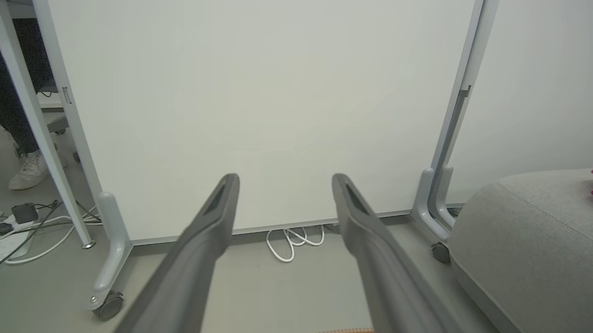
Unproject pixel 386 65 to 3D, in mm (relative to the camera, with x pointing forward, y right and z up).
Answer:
(628, 230, 259)

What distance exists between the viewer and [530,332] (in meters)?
0.43

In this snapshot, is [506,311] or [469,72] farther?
[469,72]

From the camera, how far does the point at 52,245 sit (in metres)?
0.77

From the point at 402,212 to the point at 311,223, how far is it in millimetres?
332

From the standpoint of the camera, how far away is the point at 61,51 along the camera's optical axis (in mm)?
473

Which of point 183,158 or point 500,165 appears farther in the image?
point 500,165

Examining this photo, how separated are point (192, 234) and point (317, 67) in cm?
58.7

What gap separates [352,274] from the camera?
0.72m

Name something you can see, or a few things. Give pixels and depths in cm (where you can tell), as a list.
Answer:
- looped white cable [293,241]
- white partition [254,90]: 58.8 cm

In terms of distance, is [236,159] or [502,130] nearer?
[236,159]

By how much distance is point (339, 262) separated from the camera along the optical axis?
29.74 inches

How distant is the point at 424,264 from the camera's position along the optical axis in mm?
755

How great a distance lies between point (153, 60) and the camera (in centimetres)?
51.7

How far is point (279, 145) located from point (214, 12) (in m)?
0.34

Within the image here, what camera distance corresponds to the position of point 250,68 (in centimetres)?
56.5

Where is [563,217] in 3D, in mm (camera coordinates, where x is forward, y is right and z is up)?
(417, 469, -90)

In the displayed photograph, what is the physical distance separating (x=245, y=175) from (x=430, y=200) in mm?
665
